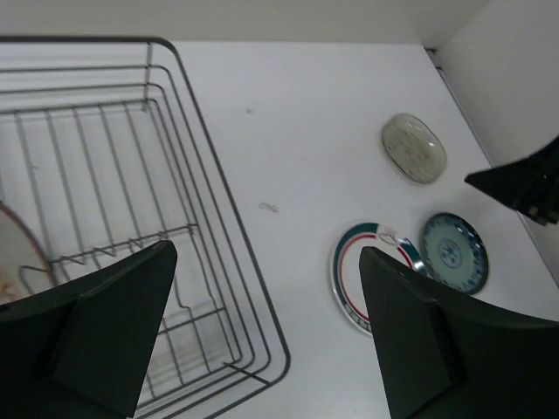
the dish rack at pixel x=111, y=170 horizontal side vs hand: left
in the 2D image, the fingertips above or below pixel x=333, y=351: above
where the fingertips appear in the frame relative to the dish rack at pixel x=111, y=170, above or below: below
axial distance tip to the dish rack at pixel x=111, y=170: 23.4 centimetres
